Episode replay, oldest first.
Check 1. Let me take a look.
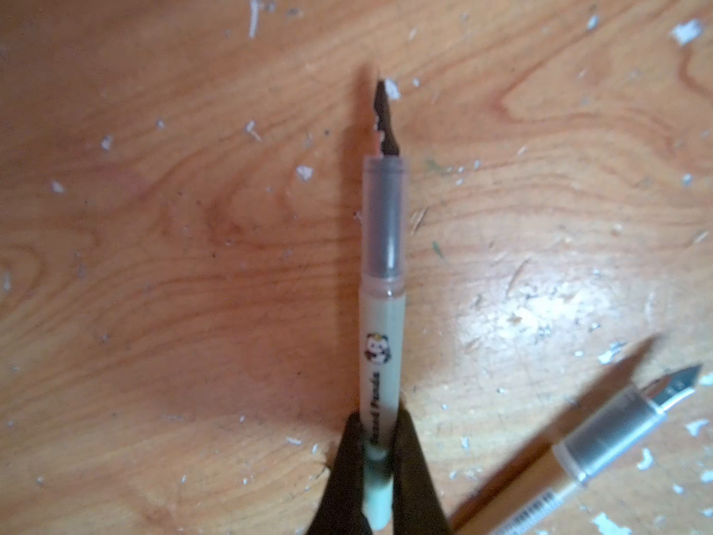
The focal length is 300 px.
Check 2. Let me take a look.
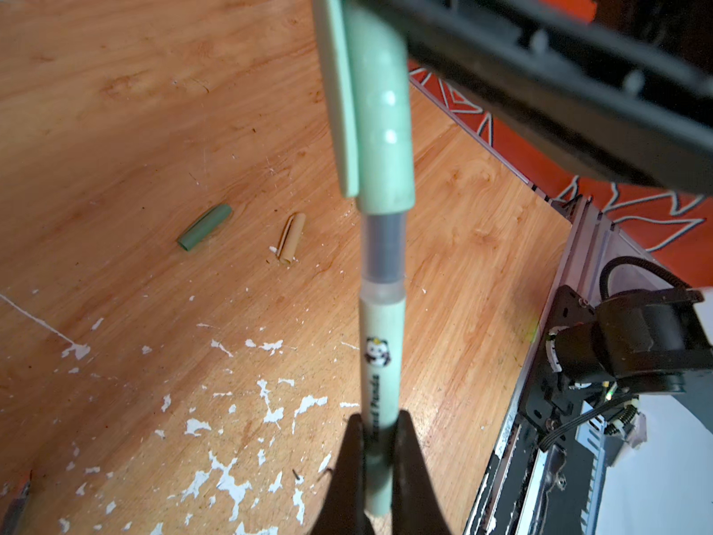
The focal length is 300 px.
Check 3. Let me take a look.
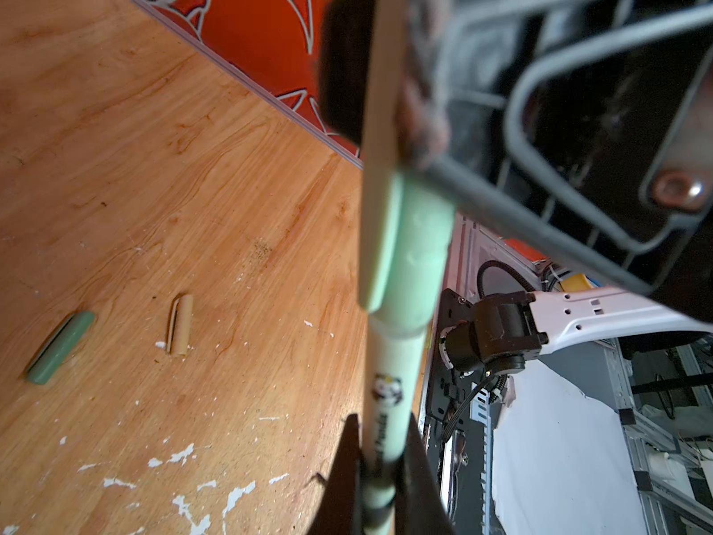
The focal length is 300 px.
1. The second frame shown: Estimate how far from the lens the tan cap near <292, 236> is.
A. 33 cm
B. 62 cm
A.
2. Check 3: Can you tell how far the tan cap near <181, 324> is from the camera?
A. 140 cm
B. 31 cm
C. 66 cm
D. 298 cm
B.
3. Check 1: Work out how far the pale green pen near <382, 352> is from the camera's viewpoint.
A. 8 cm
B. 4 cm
A.
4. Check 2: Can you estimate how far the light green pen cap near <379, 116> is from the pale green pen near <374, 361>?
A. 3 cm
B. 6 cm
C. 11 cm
B.
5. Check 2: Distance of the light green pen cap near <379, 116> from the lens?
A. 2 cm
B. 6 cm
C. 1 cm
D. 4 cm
B.
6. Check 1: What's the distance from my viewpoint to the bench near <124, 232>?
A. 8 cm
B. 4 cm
A.
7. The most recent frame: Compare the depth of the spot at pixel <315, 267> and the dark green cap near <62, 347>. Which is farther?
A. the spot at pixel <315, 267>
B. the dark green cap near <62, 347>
A.
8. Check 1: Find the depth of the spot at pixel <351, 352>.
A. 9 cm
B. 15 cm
A.
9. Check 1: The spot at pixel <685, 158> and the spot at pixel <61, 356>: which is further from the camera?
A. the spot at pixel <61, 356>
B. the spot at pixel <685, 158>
A.
